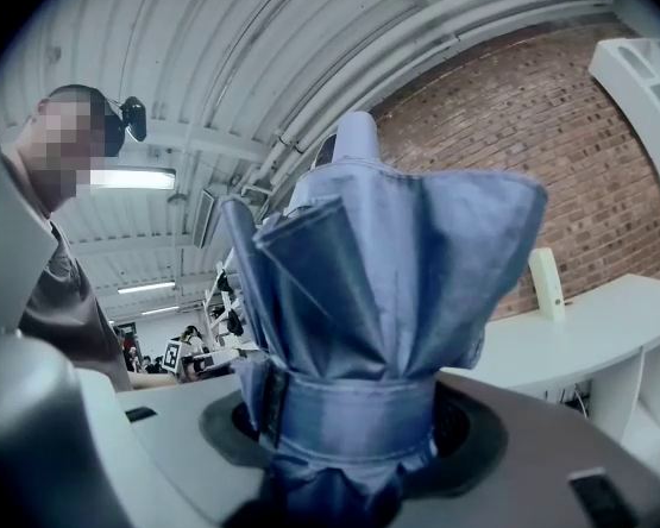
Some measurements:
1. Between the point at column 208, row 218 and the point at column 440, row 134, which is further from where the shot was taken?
The point at column 208, row 218
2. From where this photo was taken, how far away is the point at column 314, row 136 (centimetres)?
137cm
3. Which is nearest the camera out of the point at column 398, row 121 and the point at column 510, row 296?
The point at column 510, row 296
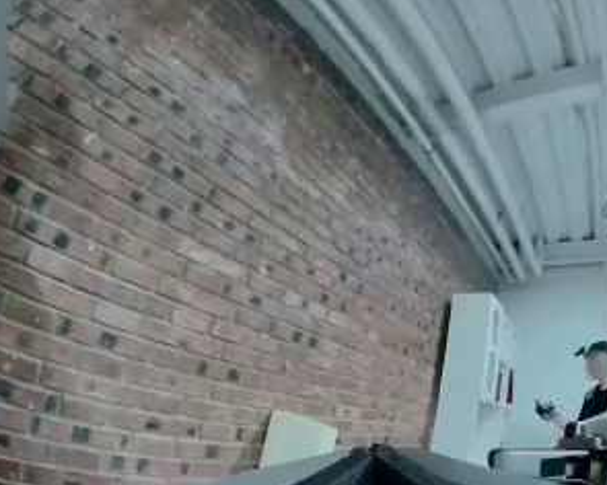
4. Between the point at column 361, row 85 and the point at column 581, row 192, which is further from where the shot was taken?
The point at column 581, row 192
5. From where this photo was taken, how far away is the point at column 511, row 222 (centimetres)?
205cm
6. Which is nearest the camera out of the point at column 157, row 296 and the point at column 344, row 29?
The point at column 157, row 296
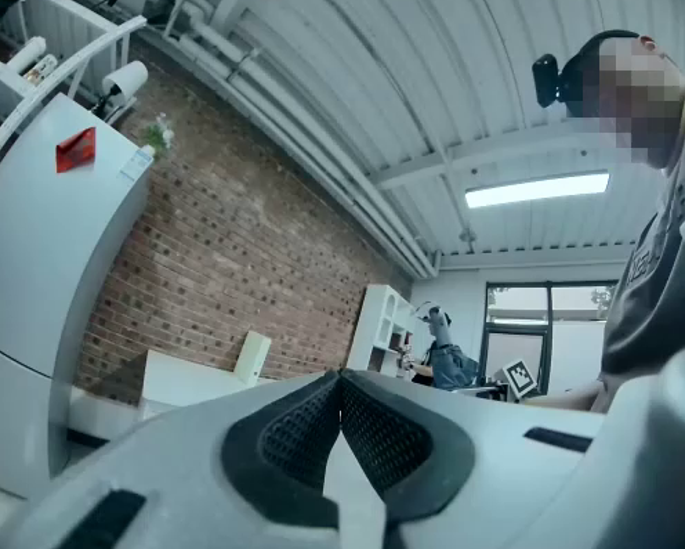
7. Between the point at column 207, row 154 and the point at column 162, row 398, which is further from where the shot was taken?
The point at column 207, row 154
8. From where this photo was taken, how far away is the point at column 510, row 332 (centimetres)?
248cm
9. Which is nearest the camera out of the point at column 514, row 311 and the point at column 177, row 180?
The point at column 177, row 180
